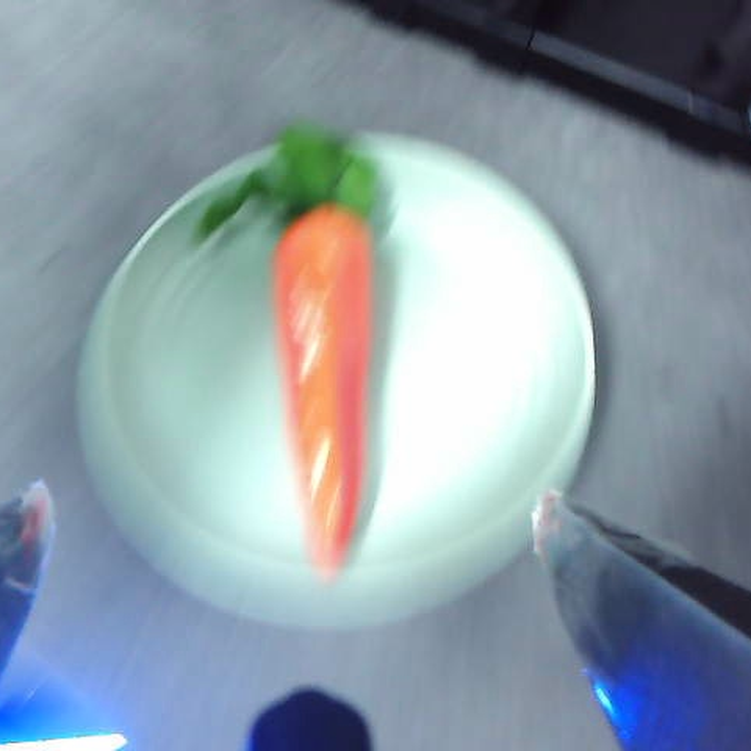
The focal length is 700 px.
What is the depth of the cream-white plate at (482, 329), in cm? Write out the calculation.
True span ≈ 21.2 cm
Edges: (81, 428), (592, 341)
Span in pixels = sqrt((592 - 81)^2 + (428 - 341)^2) = 518 px
Depth = focal length * true span / span in pixels = 700 * 21.2 / 518 = 28.6 cm
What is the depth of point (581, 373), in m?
0.259
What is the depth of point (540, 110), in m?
0.320
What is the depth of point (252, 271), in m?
0.319
